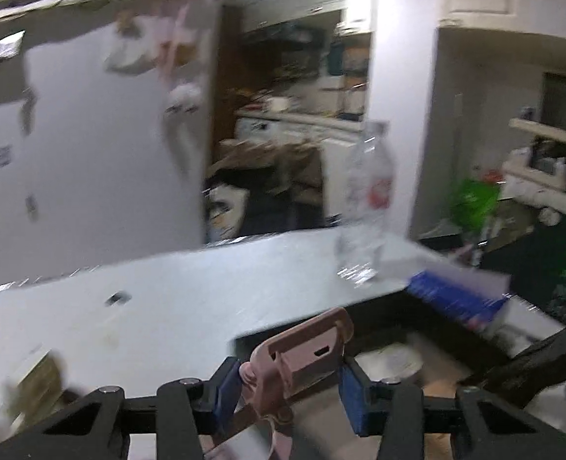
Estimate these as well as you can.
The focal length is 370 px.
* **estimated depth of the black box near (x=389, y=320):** 35 centimeters
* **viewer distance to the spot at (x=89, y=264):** 106 centimeters
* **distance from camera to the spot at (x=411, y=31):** 158 centimeters
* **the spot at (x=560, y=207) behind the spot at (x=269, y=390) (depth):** 106 centimeters
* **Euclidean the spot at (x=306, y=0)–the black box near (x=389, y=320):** 265 centimeters
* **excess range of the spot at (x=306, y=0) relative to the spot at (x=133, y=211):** 120 centimeters
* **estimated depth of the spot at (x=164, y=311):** 40 centimeters
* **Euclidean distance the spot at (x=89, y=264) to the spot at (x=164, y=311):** 83 centimeters
